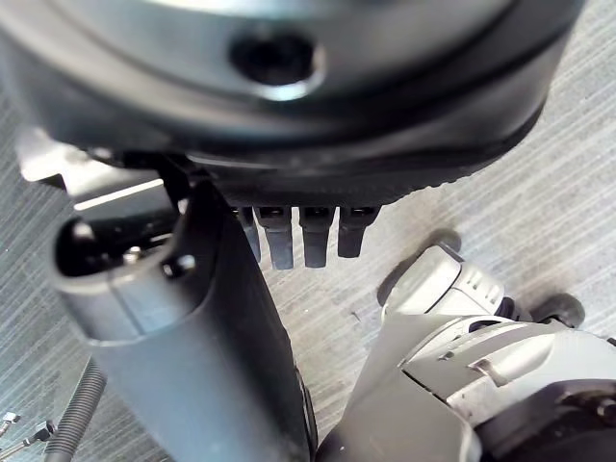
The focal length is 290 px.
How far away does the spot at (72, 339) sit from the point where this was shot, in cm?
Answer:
Maybe 88.4 cm.
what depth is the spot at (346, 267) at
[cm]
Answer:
Roughly 62.5 cm from the viewpoint.
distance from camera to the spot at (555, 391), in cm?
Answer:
About 12.9 cm from the camera.
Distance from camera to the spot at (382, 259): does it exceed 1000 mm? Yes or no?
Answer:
no
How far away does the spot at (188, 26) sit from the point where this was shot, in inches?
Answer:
1.5 in from the camera.
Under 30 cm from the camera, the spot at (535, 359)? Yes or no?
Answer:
yes
